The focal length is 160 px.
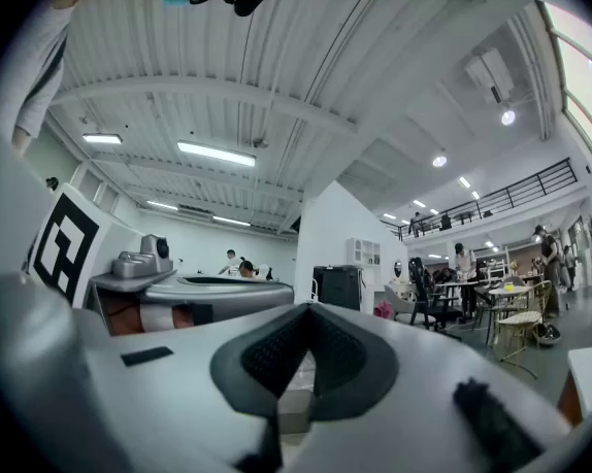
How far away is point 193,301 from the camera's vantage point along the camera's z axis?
0.08m

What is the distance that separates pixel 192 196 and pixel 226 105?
3374 millimetres

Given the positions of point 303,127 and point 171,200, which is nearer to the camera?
point 303,127

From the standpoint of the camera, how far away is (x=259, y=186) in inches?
116.64

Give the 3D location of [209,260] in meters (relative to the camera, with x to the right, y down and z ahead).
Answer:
(-2.651, 0.743, 4.515)

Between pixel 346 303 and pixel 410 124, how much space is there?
6.15 meters

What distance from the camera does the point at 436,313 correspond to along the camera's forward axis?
4.092 ft

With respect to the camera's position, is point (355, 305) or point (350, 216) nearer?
point (355, 305)

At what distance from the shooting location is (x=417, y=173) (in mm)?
5559

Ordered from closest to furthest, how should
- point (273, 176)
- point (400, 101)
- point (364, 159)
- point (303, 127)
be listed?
point (400, 101)
point (303, 127)
point (273, 176)
point (364, 159)

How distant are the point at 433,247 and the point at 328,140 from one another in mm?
6427

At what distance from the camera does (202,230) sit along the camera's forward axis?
4.62 m

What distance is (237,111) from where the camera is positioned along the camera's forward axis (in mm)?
1498

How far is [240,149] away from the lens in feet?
7.02

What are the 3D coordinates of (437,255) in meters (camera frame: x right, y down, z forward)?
(6.014, 0.890, 5.074)

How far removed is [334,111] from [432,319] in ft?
7.93

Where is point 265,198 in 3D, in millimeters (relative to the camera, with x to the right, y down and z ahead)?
(-756, -929, 3728)

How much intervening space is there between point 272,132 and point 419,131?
5.77 meters

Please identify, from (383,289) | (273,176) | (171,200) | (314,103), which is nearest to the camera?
(314,103)

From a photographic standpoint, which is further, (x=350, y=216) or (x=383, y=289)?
(x=350, y=216)

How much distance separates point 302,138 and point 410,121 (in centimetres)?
497.8

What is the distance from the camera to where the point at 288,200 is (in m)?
3.71

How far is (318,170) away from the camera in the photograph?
2352mm
